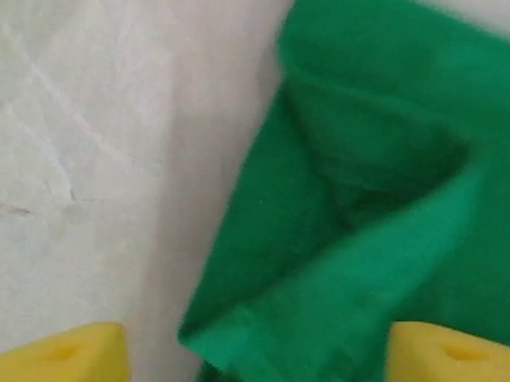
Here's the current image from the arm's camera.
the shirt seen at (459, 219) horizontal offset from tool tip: 2.0 inches to the right
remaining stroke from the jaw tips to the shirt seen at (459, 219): 2.2 inches
